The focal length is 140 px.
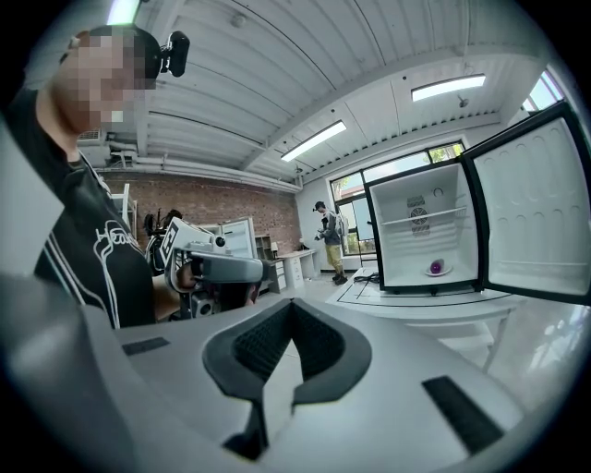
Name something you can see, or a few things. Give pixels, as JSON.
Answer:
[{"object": "small plate", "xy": [428, 272]}]

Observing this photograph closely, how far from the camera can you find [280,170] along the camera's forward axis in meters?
3.377

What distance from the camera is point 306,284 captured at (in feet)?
10.356

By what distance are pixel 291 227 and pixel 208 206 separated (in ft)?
7.503

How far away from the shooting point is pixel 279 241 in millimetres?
3580

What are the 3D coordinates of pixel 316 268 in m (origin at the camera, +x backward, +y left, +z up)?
(-3.804, -0.565, -0.972)

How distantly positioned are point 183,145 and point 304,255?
133.67 inches

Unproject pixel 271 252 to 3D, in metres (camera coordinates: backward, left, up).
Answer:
(-3.166, 0.555, -0.440)

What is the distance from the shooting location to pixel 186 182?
206.5 centimetres

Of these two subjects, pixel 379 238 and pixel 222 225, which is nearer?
pixel 379 238

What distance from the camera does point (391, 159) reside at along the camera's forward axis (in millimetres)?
2758

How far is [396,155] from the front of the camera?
2.591m

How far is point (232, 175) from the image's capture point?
2.524 meters

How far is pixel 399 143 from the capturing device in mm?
2306

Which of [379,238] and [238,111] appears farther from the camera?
[238,111]

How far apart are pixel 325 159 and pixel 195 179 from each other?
293.2 centimetres

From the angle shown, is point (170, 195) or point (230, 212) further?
point (230, 212)

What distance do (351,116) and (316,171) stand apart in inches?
74.46
